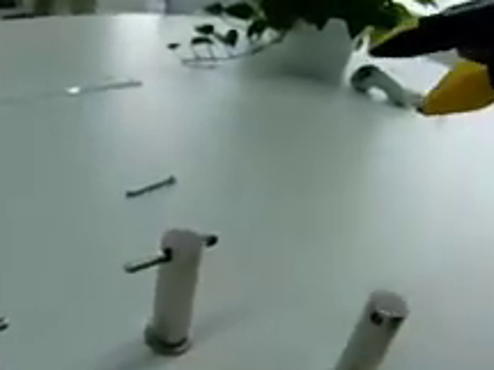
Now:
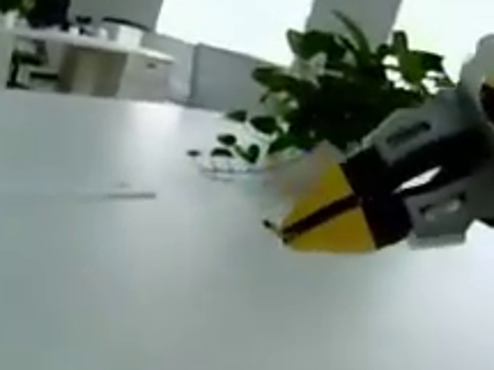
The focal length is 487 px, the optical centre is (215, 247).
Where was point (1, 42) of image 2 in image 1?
out of view
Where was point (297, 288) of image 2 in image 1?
[286, 145]
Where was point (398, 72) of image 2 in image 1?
out of view
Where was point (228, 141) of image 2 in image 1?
[206, 30]
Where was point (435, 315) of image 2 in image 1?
[428, 167]
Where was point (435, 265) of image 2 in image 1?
[430, 126]
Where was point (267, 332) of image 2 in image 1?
[259, 180]
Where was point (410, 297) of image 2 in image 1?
[406, 151]
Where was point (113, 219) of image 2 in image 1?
[102, 108]
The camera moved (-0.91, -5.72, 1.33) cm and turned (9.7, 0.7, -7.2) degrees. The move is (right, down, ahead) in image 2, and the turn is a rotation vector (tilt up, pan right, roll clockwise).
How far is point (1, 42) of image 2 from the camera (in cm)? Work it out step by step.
In image 1: out of view, so can't triangulate
Estimated depth: about 248.5 cm
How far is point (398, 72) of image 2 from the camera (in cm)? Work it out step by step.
In image 1: out of view, so can't triangulate
Estimated depth: about 84.3 cm
